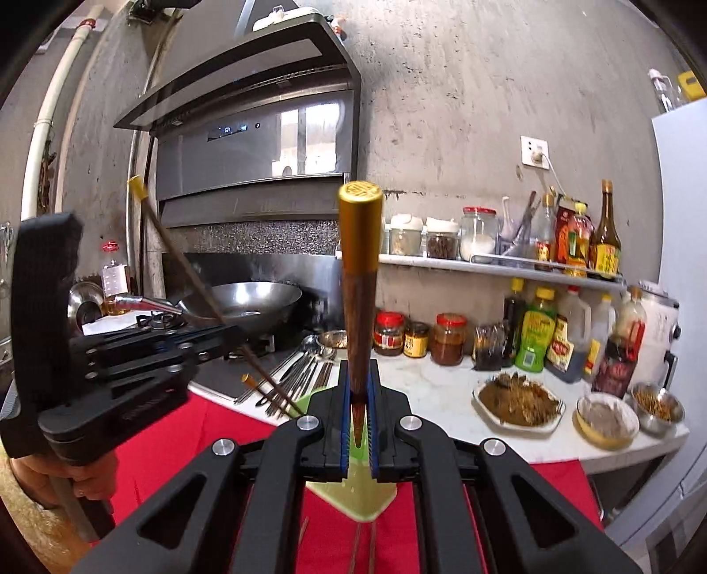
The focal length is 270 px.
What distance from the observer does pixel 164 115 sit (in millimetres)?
670

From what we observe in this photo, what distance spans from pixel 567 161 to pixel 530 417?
0.70 m

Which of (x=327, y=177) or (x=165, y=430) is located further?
(x=327, y=177)

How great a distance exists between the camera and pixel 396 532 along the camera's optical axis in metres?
0.25

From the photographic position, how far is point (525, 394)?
1.623 ft

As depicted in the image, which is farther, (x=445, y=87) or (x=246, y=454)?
(x=445, y=87)

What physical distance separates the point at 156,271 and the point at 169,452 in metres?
1.08

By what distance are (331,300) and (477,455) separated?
788mm

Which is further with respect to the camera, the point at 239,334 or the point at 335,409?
the point at 239,334

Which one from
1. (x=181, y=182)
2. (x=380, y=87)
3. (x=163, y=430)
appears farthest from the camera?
(x=181, y=182)

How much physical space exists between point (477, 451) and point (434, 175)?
73.9 centimetres

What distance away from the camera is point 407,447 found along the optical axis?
0.07m

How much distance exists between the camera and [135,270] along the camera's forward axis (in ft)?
3.45

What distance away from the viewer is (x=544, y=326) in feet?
2.00

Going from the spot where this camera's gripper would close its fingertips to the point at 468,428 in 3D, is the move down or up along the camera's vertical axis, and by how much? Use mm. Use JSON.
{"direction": "down", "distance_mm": 210}

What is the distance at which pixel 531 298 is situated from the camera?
646 mm

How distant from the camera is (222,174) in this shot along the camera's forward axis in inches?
30.57

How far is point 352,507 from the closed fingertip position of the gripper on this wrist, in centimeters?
27.3

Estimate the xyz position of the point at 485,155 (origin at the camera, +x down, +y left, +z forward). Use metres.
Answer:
(-0.401, -0.353, 0.609)

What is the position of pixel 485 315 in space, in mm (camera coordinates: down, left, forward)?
(39, -372, 724)

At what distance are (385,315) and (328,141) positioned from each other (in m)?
0.52

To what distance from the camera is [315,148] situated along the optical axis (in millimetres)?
677

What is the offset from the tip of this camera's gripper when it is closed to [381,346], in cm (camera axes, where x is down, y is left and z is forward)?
(8.8, -6.6, 62.5)

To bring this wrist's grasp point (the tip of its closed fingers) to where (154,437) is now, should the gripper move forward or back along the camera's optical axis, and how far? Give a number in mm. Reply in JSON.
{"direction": "forward", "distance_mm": 223}

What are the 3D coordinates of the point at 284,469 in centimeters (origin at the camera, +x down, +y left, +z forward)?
(4.1, 1.8, 5.6)

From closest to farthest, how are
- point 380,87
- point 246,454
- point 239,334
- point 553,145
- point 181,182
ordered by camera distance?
point 246,454, point 239,334, point 553,145, point 380,87, point 181,182

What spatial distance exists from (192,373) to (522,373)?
77.5 cm
